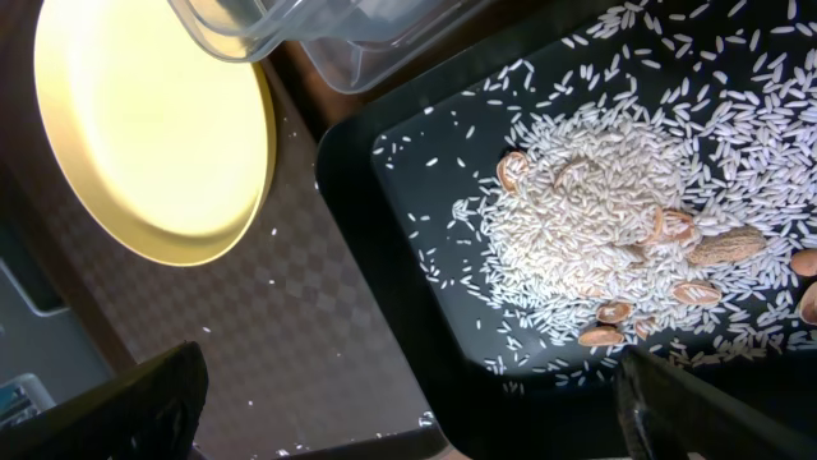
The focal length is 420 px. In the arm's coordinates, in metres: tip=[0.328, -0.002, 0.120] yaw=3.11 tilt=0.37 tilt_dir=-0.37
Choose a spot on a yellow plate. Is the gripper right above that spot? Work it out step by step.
Yellow plate: pixel (160, 119)
Where the gripper would land: (492, 225)
Gap right in the image ≈ -0.219 m
Gap up in the image ≈ 0.048 m
Image right, in the arm's axes = (cos(yaw), sin(yaw)) = (cos(3.11), sin(3.11)) = (-1.000, 0.032)
Image up, in the arm's axes = (-sin(yaw), cos(yaw)) = (-0.032, -1.000)
Move = gap right × image right + gap up × image up = -0.219 × (-1.000, 0.032) + 0.048 × (-0.032, -1.000) = (0.217, -0.055) m
Target = tip + move = (0.328, -0.002) + (0.217, -0.055) = (0.545, -0.057) m
Distance to move = √(0.217² + (-0.055)²) = 0.224 m
Lined up (within 0.02 m)? 0.224 ≥ 0.02, so no
